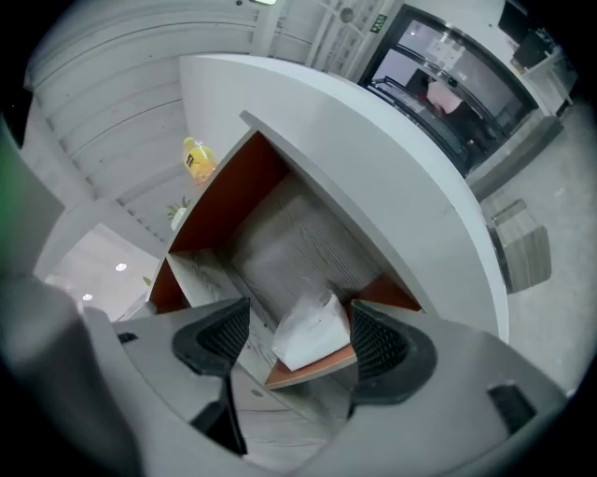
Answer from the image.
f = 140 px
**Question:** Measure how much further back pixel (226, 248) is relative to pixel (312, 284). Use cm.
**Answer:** Depth difference is 4.8 cm.

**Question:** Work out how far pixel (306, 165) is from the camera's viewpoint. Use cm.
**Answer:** The depth is 12.9 cm.

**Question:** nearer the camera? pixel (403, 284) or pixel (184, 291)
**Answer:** Pixel (403, 284), I think.

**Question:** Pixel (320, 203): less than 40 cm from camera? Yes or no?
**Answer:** yes

